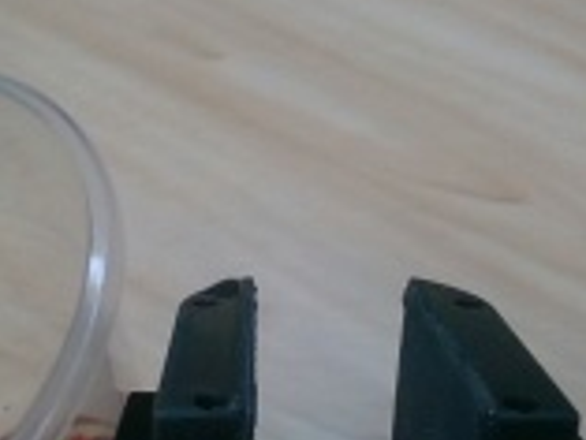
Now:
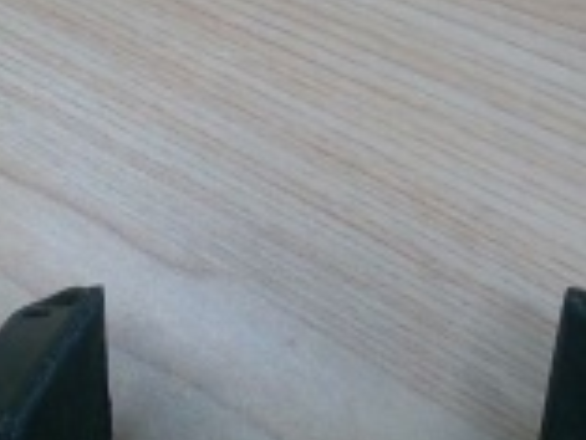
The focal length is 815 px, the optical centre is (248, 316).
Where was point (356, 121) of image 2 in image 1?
out of view
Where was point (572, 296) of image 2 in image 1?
on the gripper
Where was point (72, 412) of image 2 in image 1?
on the gripper
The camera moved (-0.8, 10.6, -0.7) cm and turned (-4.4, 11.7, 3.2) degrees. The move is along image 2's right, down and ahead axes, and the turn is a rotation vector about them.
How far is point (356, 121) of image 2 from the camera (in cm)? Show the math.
In image 1: out of view, so can't triangulate
Depth ≈ 13.6 cm
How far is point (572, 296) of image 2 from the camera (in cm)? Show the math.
In image 1: it moves with the camera, so can't triangulate
Depth ≈ 8.9 cm
